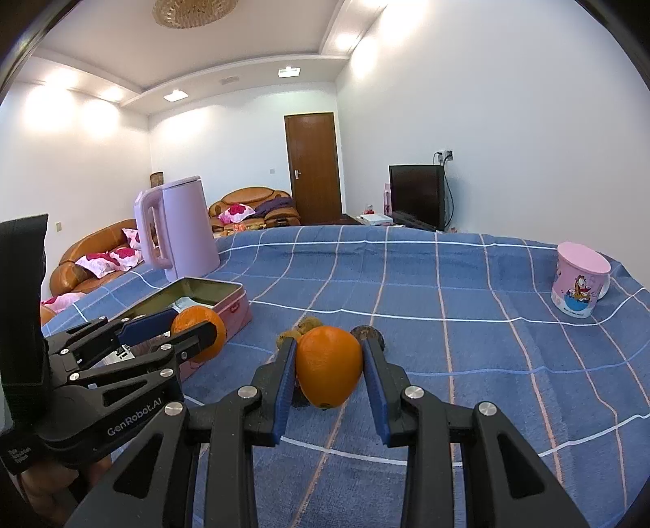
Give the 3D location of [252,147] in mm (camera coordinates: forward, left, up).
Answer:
(3745, 1293, 2288)

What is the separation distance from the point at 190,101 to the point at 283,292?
4908mm

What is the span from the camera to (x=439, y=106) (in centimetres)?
131.8

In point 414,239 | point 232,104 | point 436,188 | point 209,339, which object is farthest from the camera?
point 232,104

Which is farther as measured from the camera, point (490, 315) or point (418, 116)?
point (418, 116)

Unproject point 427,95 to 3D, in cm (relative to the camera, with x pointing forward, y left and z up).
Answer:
(140.4, -75.7, 140.5)

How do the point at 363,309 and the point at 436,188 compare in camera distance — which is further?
the point at 436,188

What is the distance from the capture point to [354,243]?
0.445 metres

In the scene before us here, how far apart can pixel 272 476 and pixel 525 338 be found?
28.2cm

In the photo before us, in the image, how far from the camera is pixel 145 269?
497 millimetres

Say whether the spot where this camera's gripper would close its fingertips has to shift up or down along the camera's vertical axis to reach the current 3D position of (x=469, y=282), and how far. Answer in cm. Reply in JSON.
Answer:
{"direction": "up", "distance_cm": 3.2}

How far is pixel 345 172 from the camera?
4.089 meters

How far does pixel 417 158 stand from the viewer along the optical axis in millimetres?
1833

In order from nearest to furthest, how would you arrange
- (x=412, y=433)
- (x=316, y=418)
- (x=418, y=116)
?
(x=412, y=433) → (x=316, y=418) → (x=418, y=116)

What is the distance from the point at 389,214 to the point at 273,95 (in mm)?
3232

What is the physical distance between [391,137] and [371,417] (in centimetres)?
260.1

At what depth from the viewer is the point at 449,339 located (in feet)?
0.800

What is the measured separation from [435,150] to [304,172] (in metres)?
2.968

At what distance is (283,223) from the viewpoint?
331.5cm

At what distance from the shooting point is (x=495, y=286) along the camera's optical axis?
333 millimetres

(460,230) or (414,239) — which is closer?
(414,239)

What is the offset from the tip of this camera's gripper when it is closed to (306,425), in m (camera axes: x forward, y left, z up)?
(0.041, 0.018, -0.077)

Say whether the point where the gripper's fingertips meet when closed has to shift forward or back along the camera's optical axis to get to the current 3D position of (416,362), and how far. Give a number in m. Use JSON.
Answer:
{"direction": "forward", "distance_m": 0.093}

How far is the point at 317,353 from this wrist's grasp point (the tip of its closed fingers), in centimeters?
2.4

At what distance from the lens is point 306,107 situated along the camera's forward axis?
365.1 cm

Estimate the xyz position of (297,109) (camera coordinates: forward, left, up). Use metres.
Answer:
(3.644, 0.533, 3.004)

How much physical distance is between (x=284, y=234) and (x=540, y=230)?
114.7 cm
